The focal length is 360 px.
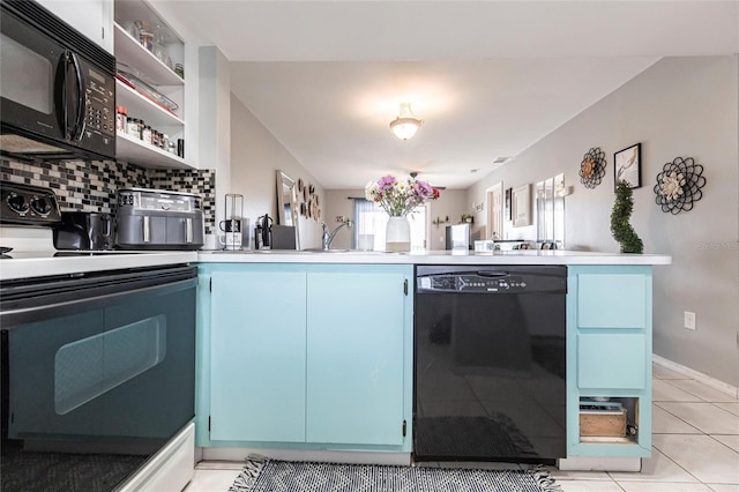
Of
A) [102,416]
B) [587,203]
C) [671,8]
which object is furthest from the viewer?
[587,203]

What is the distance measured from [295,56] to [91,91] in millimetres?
1245

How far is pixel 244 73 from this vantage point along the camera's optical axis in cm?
296

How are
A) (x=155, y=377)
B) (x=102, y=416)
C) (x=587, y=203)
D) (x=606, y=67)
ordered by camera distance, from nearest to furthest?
(x=102, y=416) → (x=155, y=377) → (x=606, y=67) → (x=587, y=203)

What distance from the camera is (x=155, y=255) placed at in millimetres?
1181

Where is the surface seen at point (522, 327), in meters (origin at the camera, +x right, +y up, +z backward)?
(0.60, -0.32, -1.40)

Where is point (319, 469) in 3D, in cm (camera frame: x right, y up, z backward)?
(-21, -92, -148)

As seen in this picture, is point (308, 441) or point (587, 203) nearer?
point (308, 441)

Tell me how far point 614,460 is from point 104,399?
1.86 meters

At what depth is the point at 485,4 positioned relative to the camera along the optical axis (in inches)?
65.2

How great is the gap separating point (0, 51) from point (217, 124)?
113cm

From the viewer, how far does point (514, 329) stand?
1.40 m

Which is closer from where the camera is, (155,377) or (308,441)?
(155,377)

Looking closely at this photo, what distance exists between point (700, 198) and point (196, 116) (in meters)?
3.28

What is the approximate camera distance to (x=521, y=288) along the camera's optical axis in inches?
54.8

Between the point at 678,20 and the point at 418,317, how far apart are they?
196cm

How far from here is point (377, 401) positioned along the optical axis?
144 centimetres

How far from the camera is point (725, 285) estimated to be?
2.30m

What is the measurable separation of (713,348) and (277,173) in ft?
14.6

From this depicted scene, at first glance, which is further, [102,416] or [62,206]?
[62,206]

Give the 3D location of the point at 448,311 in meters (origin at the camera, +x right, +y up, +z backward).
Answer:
(0.31, -0.26, -1.41)

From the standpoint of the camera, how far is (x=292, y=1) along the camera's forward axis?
1.67 metres

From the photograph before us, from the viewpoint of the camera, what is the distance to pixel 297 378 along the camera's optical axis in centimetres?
145
